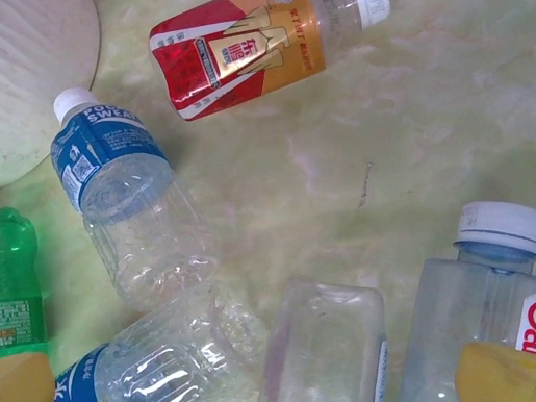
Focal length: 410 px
What's the grasp width for the blue-labelled bottle at (155, 245)? (in mm) Answer: Just about 58 mm.
distance from camera to the blue-labelled bottle at (155, 245)? (in mm) Answer: The depth is 213 mm.
